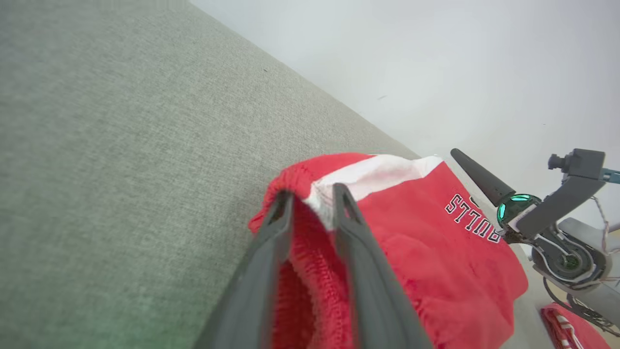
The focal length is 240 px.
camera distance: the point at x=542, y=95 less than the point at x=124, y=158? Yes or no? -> No.
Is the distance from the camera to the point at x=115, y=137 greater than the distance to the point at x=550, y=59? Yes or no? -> No.
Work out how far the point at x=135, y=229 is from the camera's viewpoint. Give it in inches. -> Roughly 3.5 inches.
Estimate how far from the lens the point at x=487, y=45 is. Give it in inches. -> Roughly 16.0 inches.
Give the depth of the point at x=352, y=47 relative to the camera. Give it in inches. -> Roughly 15.9 inches.
